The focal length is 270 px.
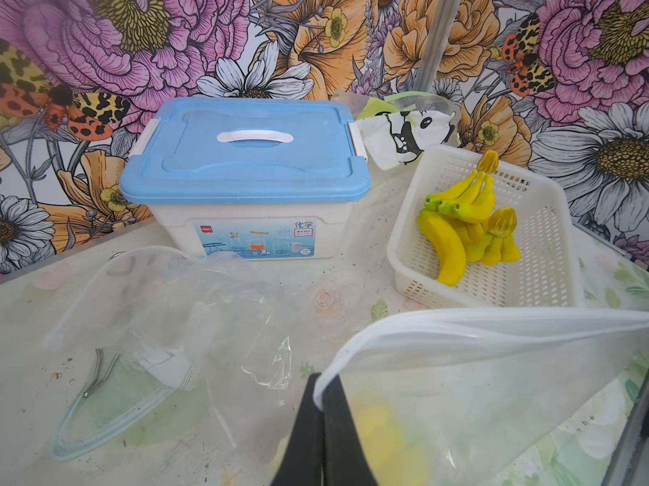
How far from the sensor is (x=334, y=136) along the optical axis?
443 mm

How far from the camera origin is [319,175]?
0.38 m

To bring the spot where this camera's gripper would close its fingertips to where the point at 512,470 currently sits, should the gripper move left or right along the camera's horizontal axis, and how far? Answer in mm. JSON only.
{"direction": "right", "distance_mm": 233}

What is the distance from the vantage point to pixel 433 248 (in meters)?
0.54

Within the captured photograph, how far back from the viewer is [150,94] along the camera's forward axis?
1.511 feet

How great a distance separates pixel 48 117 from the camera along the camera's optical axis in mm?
398

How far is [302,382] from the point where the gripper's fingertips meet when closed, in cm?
32.1

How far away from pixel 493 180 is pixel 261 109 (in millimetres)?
491

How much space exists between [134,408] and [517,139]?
3.122 feet

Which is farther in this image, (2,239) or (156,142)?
(2,239)

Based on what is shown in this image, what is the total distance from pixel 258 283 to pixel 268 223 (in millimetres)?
113

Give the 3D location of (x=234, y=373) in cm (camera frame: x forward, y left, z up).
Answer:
(38.7, 12.6, -17.1)

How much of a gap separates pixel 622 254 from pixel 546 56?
0.45 metres

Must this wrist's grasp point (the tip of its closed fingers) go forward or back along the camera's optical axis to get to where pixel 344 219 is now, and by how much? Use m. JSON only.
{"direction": "forward", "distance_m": 0.331}

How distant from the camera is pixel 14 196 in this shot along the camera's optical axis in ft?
1.41

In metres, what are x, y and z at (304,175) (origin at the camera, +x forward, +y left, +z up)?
(0.376, 0.029, 0.088)

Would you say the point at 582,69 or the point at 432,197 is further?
the point at 582,69

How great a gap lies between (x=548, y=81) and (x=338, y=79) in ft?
1.60

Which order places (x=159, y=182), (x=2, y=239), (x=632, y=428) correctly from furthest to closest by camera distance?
(x=2, y=239) → (x=632, y=428) → (x=159, y=182)

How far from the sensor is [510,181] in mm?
564

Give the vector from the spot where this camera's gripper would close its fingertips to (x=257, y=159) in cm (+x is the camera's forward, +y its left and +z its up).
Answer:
(29.7, 9.8, 16.2)

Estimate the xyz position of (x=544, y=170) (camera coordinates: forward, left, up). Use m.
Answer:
(0.696, -0.567, 0.175)

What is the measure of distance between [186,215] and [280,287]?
0.595ft

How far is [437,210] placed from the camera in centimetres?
51.4

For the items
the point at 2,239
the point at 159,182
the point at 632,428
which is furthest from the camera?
the point at 2,239

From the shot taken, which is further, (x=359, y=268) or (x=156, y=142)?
(x=359, y=268)

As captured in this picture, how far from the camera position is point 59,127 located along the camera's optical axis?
16.21 inches
